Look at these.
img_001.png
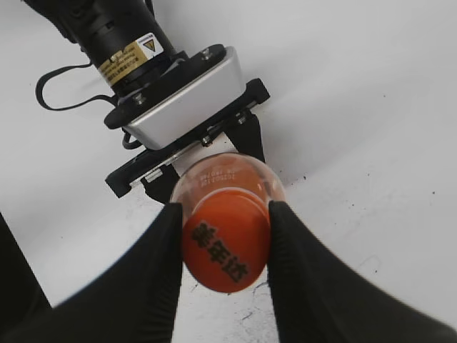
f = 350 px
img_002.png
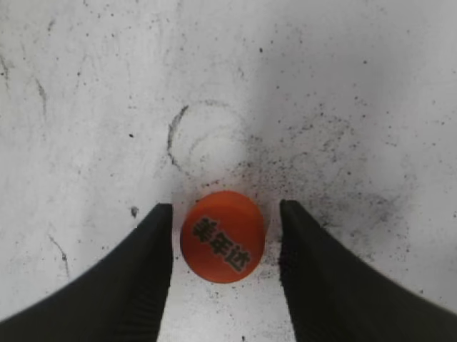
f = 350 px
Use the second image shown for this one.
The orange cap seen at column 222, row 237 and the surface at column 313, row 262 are 39 millimeters apart.
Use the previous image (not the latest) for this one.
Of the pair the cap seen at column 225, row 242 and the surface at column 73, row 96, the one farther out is the surface at column 73, row 96.
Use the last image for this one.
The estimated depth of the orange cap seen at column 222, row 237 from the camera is 115 millimeters.
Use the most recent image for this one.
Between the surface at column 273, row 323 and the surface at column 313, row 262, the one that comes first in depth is the surface at column 313, row 262.
